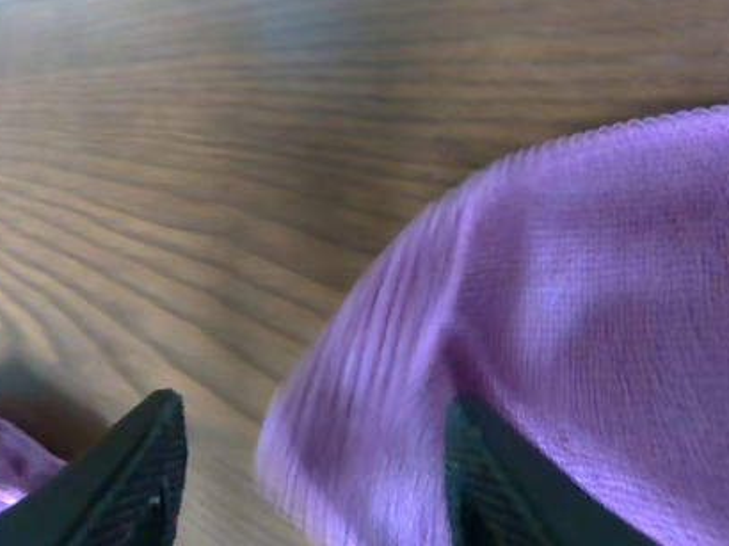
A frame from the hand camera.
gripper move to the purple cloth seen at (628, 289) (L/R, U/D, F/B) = right 0.068 m / up 0.008 m / forward 0.034 m
